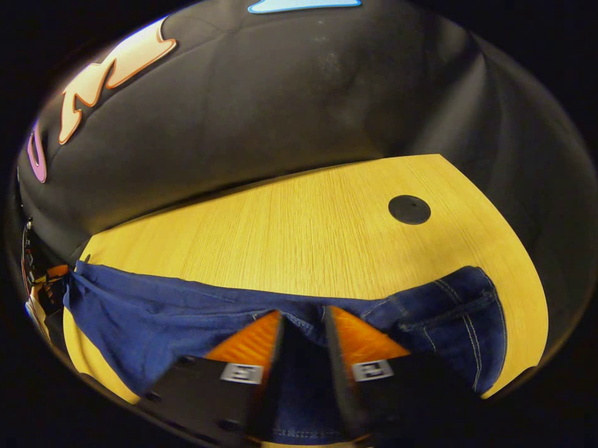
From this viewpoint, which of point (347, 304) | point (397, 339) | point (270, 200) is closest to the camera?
point (397, 339)

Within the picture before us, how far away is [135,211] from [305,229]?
46.6 cm

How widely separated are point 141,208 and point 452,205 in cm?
65.3

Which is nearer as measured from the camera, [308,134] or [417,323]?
[417,323]

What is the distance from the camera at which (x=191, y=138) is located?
0.938 feet

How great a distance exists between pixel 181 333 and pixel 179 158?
1.081 feet

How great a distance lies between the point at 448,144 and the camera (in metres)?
0.324

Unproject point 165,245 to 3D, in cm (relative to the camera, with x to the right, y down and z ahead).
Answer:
(-25.0, 4.3, 31.4)

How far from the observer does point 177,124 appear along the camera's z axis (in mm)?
259

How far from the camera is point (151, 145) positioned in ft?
0.909

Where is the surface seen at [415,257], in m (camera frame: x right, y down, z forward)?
(0.131, 0.042, 0.197)

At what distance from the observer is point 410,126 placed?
0.979 ft

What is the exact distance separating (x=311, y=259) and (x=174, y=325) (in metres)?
0.191

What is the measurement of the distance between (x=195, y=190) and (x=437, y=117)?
20.80 inches

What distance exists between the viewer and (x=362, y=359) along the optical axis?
71 millimetres

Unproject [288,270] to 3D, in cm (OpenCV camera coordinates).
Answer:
(-1.3, 6.0, 22.3)

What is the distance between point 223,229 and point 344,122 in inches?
11.07

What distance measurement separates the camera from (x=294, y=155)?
33.7cm

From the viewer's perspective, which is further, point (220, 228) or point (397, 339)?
point (220, 228)

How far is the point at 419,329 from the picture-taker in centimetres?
13.0

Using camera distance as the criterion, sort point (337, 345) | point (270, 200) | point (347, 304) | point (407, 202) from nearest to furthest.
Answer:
point (337, 345) < point (347, 304) < point (407, 202) < point (270, 200)

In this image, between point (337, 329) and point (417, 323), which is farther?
point (417, 323)

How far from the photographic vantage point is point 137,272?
0.898 ft
